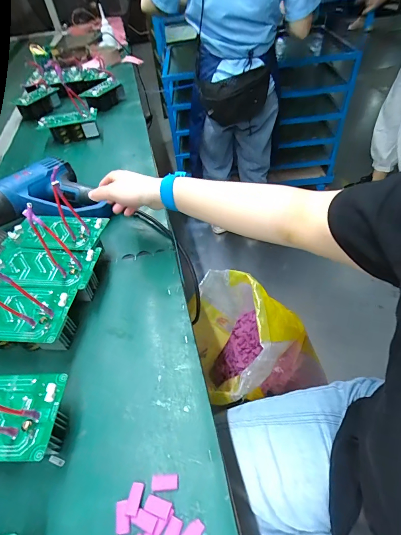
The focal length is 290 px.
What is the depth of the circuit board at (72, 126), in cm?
80.0
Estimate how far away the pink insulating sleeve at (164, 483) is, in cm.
28.8
